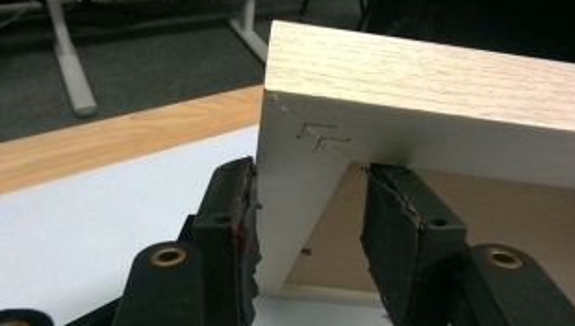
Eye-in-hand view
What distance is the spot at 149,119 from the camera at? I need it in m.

0.391m

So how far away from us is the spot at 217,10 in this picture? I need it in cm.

206.3cm

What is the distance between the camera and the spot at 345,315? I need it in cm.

24.8cm

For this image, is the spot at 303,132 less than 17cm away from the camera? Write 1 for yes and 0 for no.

1

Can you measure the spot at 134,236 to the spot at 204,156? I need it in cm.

9.4cm

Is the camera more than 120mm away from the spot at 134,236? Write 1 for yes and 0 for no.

1

